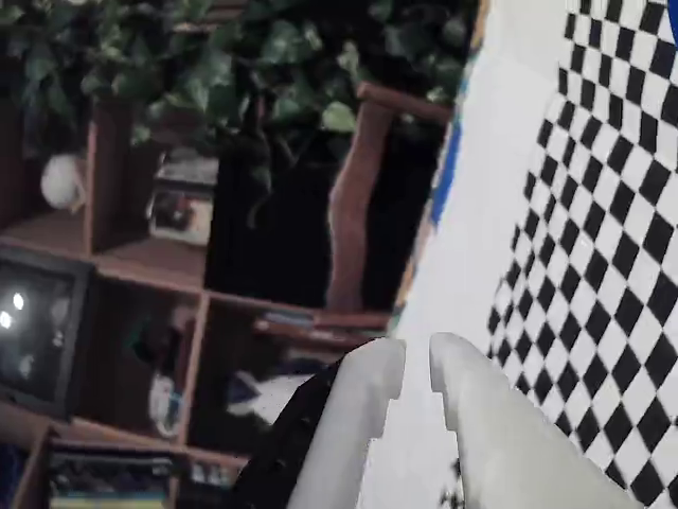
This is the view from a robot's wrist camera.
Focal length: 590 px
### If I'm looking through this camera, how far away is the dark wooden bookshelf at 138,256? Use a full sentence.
In camera coordinates, the dark wooden bookshelf at 138,256 has a depth of 63.2 in.

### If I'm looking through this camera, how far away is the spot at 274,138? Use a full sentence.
In camera coordinates, the spot at 274,138 has a depth of 42.4 in.

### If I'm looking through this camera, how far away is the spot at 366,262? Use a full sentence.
In camera coordinates, the spot at 366,262 has a depth of 36.1 in.

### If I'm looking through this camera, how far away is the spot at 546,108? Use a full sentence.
In camera coordinates, the spot at 546,108 has a depth of 15.6 in.

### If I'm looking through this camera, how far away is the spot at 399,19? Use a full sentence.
In camera coordinates, the spot at 399,19 has a depth of 39.1 in.

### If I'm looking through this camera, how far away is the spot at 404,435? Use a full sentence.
In camera coordinates, the spot at 404,435 has a depth of 23.6 in.

